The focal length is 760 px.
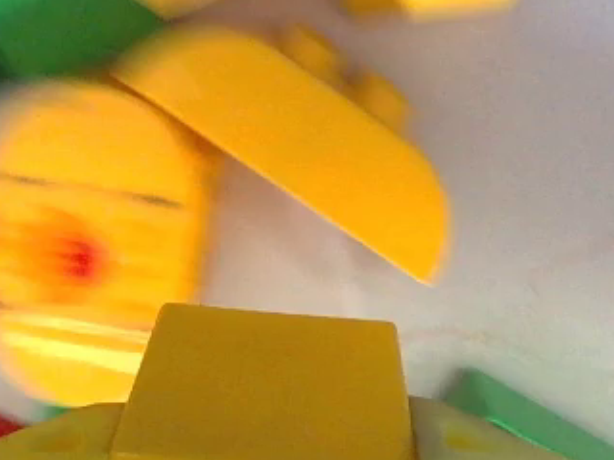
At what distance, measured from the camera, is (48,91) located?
13.3 cm

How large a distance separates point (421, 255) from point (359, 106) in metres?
0.028

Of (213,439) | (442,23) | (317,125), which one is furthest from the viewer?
(442,23)

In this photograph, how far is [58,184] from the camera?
0.133 meters

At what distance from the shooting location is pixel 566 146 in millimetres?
161

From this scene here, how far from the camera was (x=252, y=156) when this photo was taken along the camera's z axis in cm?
13.0

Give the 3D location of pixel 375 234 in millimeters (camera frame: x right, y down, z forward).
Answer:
(12, 1, 134)

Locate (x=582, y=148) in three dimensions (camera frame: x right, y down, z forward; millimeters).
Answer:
(57, -17, 161)

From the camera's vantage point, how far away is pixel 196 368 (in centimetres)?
8.9

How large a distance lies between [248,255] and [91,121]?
54 mm

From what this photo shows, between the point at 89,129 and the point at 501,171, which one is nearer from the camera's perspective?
the point at 89,129

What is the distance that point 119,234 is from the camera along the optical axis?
0.135 meters

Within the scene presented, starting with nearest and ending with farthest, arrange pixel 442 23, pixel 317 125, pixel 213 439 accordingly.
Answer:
1. pixel 213 439
2. pixel 317 125
3. pixel 442 23

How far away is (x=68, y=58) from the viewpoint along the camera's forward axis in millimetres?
135

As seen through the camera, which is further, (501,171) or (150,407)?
(501,171)

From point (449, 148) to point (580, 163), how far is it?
2.7 centimetres

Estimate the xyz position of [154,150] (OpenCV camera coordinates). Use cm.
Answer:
(-2.7, -1.4, 13.0)

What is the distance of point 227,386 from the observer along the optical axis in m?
0.086

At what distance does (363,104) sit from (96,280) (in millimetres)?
58

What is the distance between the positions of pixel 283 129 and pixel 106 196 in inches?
1.34

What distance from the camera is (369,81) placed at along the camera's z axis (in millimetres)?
135

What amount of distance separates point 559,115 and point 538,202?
0.062 feet
